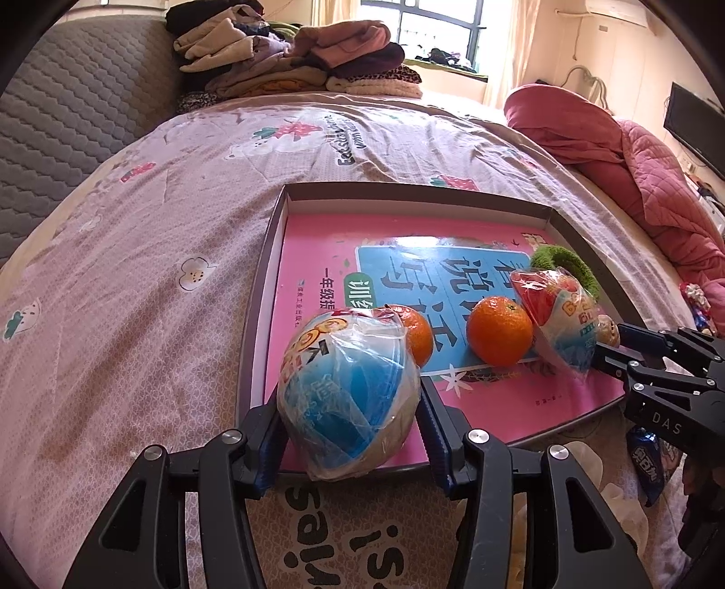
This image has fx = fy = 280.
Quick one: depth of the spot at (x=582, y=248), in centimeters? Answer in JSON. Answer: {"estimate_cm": 22.2}
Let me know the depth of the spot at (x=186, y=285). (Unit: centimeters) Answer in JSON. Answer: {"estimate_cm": 17.2}
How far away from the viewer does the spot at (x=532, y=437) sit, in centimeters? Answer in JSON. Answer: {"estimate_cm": 11.7}
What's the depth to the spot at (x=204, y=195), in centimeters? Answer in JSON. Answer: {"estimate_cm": 25.2}
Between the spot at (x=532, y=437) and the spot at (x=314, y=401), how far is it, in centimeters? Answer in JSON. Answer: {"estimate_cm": 12.1}
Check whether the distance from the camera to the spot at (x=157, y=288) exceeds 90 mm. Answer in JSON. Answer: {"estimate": true}
